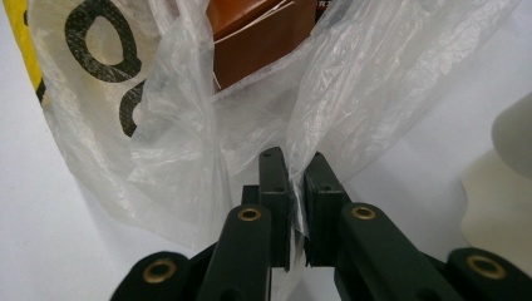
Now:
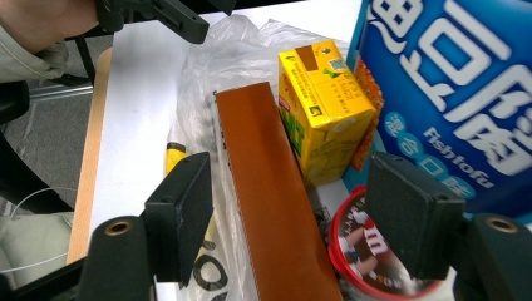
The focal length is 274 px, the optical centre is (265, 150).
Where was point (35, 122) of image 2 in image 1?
out of view
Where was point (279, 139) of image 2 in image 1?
out of view
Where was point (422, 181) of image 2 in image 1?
on the gripper
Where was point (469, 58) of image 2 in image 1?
out of view
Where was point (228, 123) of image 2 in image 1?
out of view
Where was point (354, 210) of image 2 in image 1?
out of view
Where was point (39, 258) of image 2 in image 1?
out of view
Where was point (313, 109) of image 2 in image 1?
out of view
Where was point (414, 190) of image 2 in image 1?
on the gripper
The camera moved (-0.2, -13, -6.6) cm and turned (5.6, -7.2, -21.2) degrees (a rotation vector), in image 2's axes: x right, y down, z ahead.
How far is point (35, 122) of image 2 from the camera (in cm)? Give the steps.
In image 1: out of view, so can't triangulate
Depth by eye ≈ 113.5 cm
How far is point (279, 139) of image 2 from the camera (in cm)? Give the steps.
In image 1: out of view, so can't triangulate
Depth by eye ≈ 21.1 cm
